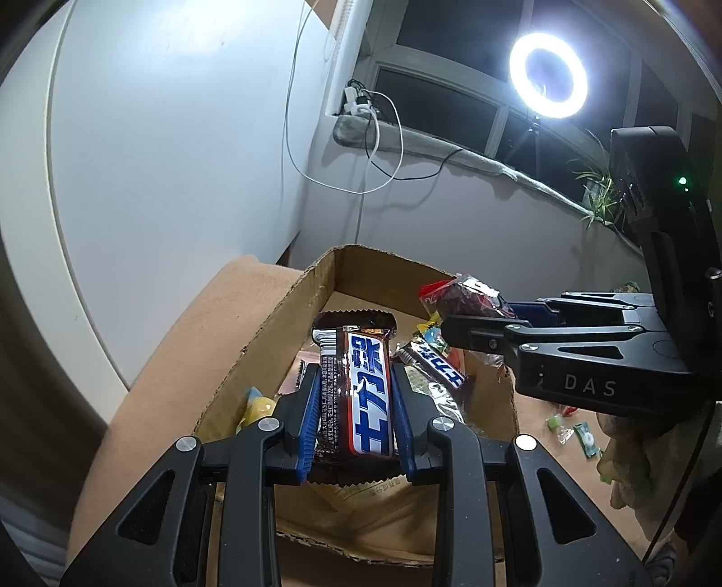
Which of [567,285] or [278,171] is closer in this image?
[278,171]

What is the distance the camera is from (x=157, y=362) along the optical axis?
7.67 inches

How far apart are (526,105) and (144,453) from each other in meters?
0.98

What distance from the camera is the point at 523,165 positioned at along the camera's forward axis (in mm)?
610

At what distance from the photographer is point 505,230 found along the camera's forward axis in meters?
0.66

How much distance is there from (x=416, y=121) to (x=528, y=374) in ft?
4.68

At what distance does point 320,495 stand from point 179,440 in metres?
0.09

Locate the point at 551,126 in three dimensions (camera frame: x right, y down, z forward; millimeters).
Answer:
(1044, -926, 986)

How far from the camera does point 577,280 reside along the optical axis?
706 mm

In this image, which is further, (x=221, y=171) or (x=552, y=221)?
(x=552, y=221)

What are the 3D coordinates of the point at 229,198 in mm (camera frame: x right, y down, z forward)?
(-151, -122, 294)

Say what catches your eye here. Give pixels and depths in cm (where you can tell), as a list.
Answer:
- ring light [548,74]
- cardboard box [289,325]: 20.6 cm
- chocolate bar [361,389]: 10.2 cm

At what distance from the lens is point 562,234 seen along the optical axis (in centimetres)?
63.5

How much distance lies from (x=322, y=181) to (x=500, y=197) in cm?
45.8

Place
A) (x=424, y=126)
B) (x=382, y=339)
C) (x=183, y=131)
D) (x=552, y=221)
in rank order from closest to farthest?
(x=382, y=339), (x=183, y=131), (x=552, y=221), (x=424, y=126)

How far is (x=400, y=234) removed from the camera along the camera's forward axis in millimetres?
708

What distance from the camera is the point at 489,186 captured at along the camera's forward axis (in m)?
0.60

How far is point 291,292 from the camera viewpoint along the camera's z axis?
7.97 inches
